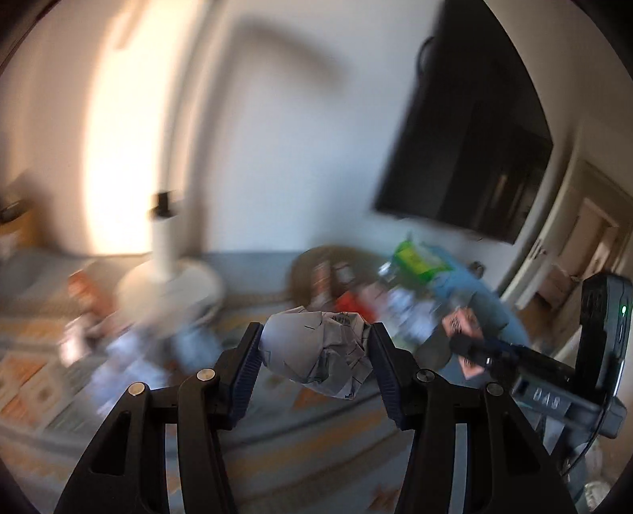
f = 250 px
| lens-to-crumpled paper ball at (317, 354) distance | 103 millimeters. |
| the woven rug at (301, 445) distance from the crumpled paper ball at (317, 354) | 172 millimeters. |
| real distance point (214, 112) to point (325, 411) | 404 millimeters. |
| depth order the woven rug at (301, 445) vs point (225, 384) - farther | The woven rug at (301, 445). |
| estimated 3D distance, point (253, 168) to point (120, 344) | 301 millimeters. |
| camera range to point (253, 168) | 354 millimeters. |
